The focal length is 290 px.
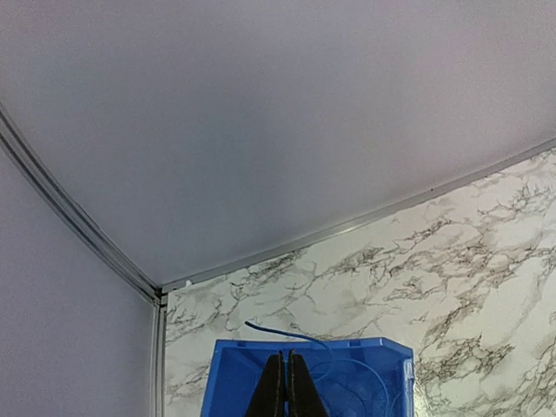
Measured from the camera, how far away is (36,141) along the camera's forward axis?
33.6 centimetres

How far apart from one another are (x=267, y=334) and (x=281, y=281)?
102 mm

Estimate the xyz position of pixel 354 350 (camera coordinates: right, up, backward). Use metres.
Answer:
(0.077, -0.149, -0.291)

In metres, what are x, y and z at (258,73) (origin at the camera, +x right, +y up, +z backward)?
(-0.033, 0.186, -0.356)

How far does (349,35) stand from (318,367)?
44.4cm

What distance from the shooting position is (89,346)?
0.377 meters

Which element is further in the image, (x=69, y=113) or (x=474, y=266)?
(x=474, y=266)

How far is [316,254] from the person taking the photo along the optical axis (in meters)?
0.530

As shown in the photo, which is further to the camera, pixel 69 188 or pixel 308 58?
pixel 69 188

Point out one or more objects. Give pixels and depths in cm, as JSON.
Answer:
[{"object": "blue bin", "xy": [395, 350], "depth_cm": 28.7}]

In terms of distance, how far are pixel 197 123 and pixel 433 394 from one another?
491mm

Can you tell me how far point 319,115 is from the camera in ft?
1.353

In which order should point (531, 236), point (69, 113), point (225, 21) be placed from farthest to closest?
point (531, 236) > point (69, 113) > point (225, 21)

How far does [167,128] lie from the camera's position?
15.01 inches

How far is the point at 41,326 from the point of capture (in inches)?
11.87

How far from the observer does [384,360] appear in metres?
0.312

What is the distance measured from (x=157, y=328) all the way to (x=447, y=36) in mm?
753

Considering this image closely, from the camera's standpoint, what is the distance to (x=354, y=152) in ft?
1.525
